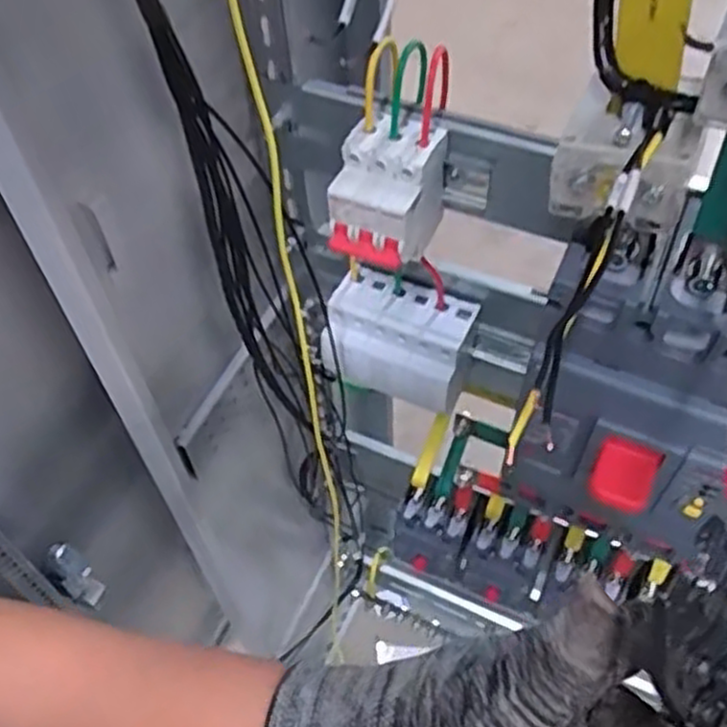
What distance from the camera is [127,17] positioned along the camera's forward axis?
40.4 centimetres

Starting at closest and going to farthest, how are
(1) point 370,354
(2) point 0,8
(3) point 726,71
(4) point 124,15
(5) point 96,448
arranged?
(3) point 726,71
(2) point 0,8
(4) point 124,15
(1) point 370,354
(5) point 96,448

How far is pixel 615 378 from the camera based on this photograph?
43.5 cm

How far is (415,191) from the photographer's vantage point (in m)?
0.464

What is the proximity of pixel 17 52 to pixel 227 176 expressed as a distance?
5.96 inches

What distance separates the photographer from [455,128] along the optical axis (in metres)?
0.482

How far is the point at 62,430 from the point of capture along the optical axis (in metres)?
0.626

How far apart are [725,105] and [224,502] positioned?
64.4 cm

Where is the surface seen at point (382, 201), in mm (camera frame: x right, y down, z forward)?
(11, -97, 461)

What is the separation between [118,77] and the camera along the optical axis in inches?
16.27

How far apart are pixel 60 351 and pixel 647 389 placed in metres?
0.414

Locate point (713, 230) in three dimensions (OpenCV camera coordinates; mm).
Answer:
(184, -70, 404)

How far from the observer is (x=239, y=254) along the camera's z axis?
20.51 inches

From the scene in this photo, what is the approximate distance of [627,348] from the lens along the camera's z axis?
1.386 feet

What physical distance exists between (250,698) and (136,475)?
0.530 metres

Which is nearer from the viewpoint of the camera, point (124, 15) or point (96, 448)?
point (124, 15)

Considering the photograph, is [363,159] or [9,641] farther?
[363,159]

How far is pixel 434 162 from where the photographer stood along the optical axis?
0.476m

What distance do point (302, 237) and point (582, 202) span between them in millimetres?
299

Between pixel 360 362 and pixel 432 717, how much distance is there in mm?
390

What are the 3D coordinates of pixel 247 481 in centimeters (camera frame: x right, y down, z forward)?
(-12.6, 12.9, 83.4)

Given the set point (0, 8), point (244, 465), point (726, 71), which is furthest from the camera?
point (244, 465)

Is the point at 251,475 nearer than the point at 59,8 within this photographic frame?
No
